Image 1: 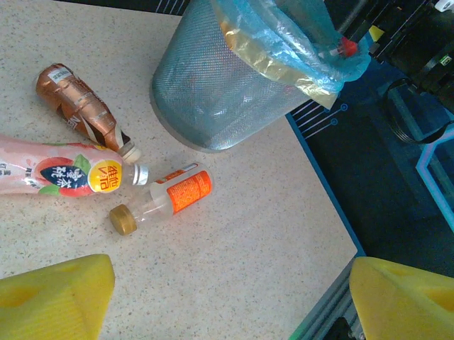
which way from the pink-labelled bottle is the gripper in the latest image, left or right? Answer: right
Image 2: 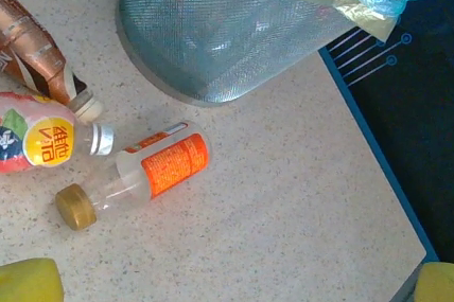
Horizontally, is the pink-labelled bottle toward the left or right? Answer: left
